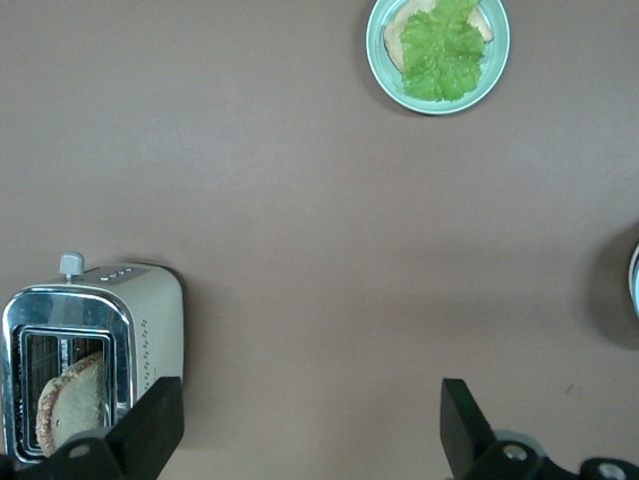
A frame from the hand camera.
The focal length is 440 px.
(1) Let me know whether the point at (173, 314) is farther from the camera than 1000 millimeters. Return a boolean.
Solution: false
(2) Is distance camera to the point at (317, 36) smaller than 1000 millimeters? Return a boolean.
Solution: true
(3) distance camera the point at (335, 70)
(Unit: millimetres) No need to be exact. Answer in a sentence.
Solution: As far as I can tell, the point at (335, 70) is 633 millimeters from the camera.
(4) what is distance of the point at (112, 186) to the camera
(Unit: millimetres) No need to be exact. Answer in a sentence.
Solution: The image puts the point at (112, 186) at a depth of 666 millimeters.
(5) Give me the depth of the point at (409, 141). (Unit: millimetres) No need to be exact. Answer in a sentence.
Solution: As far as I can tell, the point at (409, 141) is 639 millimeters from the camera.
